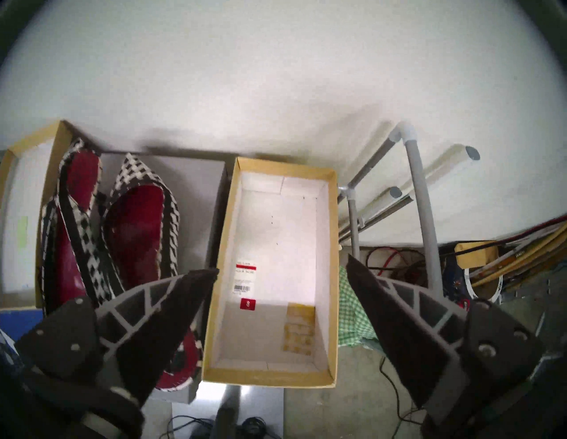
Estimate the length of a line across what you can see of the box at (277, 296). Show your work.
True span ≈ 27.8 cm
Edge pixels: (268, 385), (291, 164)
Span in the image = sqrt((291 - 268)^2 + (385 - 164)^2) = 222 px
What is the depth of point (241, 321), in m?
0.309
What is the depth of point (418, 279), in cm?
102.5
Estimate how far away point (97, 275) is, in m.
0.182
